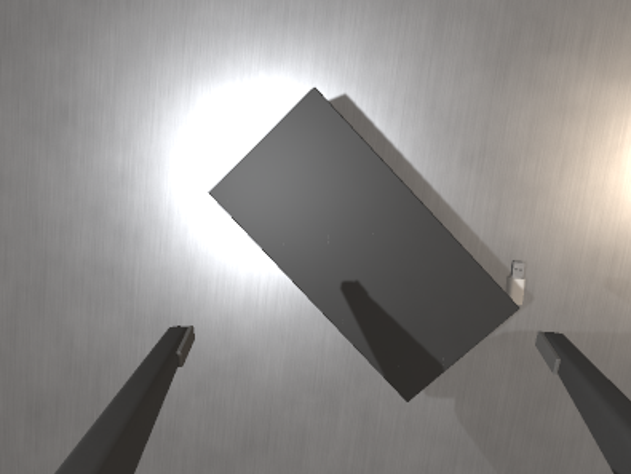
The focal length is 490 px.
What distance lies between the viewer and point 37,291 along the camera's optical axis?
1.330ft

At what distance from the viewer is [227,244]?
1.272ft

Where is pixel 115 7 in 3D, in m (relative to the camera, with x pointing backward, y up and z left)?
(-0.372, 0.174, 0.151)

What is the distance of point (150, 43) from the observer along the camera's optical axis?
0.37 metres

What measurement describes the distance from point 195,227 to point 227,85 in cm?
11.2

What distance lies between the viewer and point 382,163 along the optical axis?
30.3 centimetres

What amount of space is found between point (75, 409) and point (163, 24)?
1.058 ft

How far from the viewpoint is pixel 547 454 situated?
388mm

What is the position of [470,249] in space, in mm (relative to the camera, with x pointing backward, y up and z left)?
(-373, -10, -118)

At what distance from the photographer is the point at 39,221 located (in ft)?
1.30

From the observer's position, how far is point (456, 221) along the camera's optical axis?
1.218ft

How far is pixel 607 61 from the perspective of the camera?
1.145 feet
